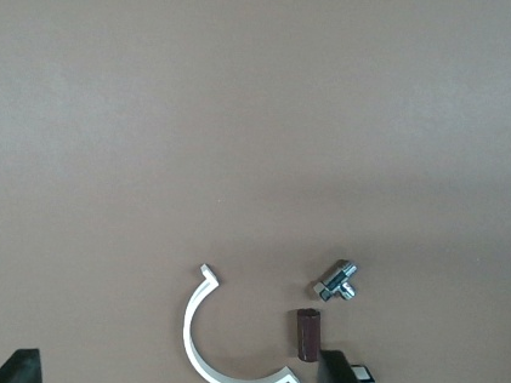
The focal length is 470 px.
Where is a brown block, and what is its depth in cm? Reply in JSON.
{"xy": [308, 335], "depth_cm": 58.7}
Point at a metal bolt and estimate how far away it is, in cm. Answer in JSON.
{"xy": [339, 281], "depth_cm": 58.5}
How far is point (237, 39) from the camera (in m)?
0.57
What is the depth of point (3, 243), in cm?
59.2
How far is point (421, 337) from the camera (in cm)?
61.4
